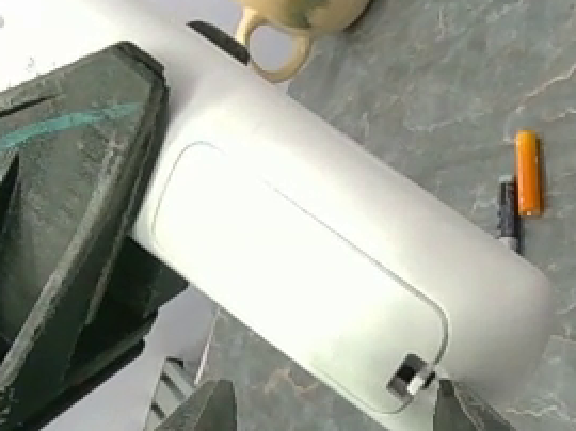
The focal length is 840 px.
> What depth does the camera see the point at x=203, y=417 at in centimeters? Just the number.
12.4
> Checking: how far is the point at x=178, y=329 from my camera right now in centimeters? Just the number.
75.7
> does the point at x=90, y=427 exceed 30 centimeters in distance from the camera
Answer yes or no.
Yes.
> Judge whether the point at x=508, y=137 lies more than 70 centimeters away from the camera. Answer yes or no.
No.
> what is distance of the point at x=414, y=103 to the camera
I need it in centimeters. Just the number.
51.7
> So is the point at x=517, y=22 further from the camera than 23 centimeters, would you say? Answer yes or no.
Yes.
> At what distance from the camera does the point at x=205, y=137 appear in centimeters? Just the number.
15.6
